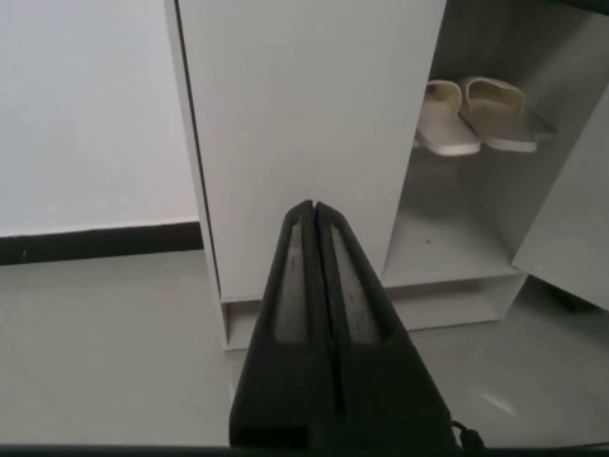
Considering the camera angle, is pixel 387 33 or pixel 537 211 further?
pixel 537 211

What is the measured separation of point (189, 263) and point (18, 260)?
1.115 feet

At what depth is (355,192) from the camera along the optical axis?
500mm

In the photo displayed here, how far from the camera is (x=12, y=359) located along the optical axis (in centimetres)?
66.3

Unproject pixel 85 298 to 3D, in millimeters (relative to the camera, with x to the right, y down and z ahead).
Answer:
(-410, 132, 755)

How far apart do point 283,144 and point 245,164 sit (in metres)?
0.045

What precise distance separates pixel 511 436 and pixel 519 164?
409 millimetres

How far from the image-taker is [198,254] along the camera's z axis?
2.776ft

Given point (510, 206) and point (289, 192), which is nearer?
point (289, 192)

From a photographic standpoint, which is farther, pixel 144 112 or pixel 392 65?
pixel 144 112

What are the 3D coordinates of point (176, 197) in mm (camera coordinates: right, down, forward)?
(-244, -60, 784)

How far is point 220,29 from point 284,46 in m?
0.058

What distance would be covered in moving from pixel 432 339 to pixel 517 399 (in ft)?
0.495

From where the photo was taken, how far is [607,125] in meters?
0.505

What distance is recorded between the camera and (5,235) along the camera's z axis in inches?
30.12

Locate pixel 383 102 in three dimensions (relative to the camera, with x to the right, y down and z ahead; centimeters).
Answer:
(8.0, -12.9, 43.0)

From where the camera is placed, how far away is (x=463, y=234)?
2.407ft

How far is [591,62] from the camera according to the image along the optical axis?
0.519m

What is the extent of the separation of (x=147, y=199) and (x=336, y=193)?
17.24 inches

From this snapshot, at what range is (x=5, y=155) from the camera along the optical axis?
0.670m

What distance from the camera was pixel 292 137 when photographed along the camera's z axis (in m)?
0.432
